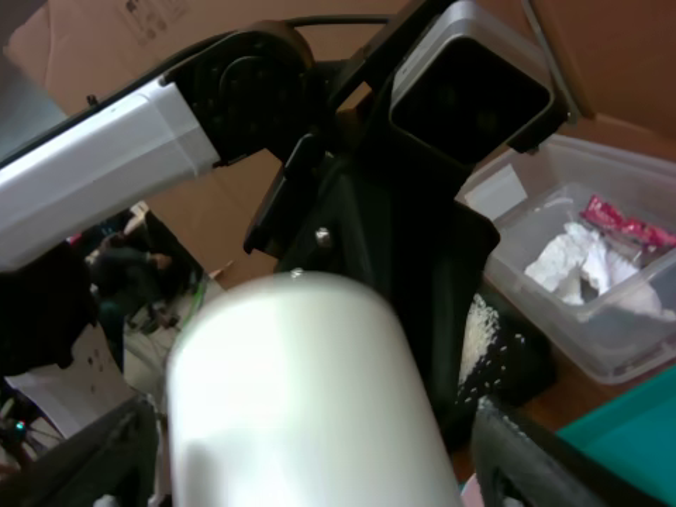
Where along the depth axis is the point at [641, 185], counting from the camera?
[1] 79.5 centimetres
[2] 51.2 centimetres
[3] 123.4 centimetres
=> 2
Where along the depth axis is the point at [589, 186], counting from the camera?
[1] 61.0 centimetres
[2] 33.7 centimetres
=> 1
Where along the depth axis is the point at [127, 178], counting from the camera?
[1] 37.7 centimetres
[2] 25.2 centimetres
=> 2
